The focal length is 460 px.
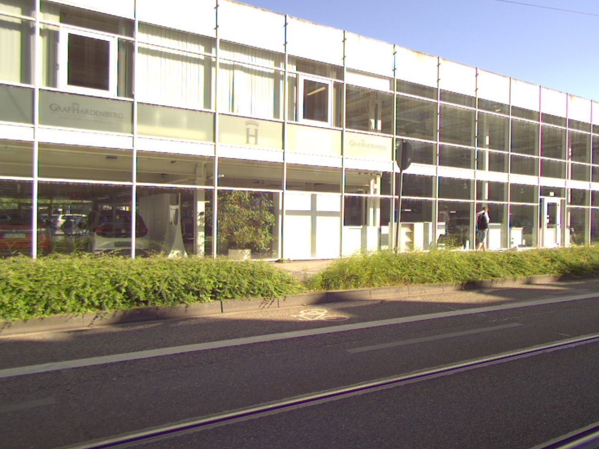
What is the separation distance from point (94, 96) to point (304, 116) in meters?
5.95

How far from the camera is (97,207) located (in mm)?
29022

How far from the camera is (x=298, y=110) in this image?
1381 cm

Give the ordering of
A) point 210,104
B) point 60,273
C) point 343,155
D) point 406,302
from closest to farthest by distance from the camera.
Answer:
point 60,273 → point 406,302 → point 210,104 → point 343,155

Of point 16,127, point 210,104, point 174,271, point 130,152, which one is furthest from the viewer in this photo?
point 210,104

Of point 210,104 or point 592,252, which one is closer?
point 210,104

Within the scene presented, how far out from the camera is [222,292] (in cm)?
739

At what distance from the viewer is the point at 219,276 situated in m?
7.61

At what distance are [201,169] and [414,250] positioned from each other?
6.53 meters

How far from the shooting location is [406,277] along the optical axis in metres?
9.68

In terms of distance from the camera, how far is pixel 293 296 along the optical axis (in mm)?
8024

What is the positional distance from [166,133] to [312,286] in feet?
19.8

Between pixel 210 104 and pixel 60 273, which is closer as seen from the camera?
pixel 60 273

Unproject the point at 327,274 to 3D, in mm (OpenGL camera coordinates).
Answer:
(556, -957, -9341)

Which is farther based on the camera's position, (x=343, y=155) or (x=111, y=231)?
(x=343, y=155)

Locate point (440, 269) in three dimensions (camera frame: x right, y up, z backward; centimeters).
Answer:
(307, -96, -1025)

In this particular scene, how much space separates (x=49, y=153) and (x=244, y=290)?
6.92 meters

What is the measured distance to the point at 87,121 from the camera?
10.7 metres

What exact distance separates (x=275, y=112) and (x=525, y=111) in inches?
557

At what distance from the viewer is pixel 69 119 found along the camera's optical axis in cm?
1047

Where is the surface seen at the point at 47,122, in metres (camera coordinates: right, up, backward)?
(-5.73, 2.23, -10.21)

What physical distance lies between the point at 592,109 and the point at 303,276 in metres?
20.8

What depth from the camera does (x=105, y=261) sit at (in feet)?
22.2
